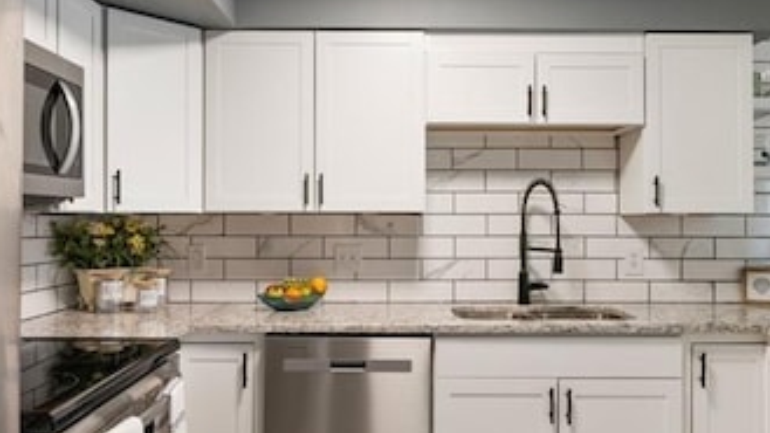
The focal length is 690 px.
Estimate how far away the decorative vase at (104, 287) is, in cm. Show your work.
Edges: (76, 289), (136, 289)
Actual size: about 24.7 cm
Apparent size = 136 - 76 = 60 px
Depth = focal length * actual size / apparent size = 690 * 24.7 / 60 = 284.1 cm
